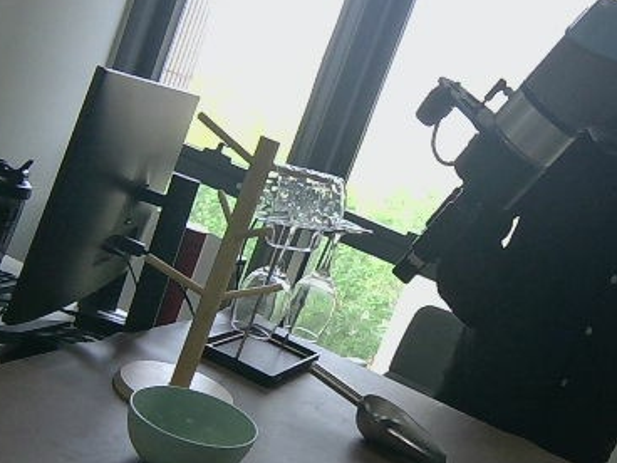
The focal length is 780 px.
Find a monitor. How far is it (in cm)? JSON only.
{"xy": [133, 121], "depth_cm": 102.2}
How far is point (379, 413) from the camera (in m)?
1.066
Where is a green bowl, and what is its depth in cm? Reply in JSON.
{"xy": [186, 445], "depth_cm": 73.3}
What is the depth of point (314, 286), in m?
1.274
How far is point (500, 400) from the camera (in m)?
1.434
